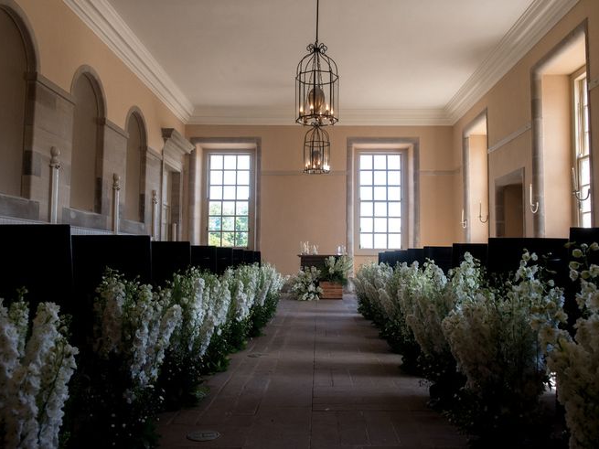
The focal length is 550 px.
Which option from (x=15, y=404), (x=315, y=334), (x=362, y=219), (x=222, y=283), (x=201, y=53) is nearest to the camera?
(x=15, y=404)

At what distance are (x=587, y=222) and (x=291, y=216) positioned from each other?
26.7ft

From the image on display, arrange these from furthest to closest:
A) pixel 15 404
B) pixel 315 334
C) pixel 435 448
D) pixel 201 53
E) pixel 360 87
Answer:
pixel 360 87
pixel 201 53
pixel 315 334
pixel 435 448
pixel 15 404

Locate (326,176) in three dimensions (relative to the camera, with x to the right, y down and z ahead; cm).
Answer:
(76, -131, 1527)

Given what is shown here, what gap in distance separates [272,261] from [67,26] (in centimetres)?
841

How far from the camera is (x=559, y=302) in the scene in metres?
2.45

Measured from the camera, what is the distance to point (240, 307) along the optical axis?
478 cm

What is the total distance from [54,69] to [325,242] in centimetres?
883

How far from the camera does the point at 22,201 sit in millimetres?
7047

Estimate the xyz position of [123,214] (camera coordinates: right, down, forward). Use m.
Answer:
(-3.28, -0.19, 10.38)

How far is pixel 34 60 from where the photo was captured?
7.31 m

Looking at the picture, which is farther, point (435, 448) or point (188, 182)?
point (188, 182)

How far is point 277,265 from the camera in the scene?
1515cm

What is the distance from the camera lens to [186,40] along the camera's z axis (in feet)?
34.3

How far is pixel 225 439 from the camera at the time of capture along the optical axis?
2.76m

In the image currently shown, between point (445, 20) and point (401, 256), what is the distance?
14.4ft

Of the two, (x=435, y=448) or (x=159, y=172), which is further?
(x=159, y=172)

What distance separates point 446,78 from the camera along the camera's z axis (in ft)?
40.6

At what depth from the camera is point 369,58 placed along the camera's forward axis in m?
11.2

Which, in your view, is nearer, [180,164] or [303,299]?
[303,299]

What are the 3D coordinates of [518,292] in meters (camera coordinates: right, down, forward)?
(0.95, 0.29, 2.39)

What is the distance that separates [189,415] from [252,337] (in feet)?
9.92

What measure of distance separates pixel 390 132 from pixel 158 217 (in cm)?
672
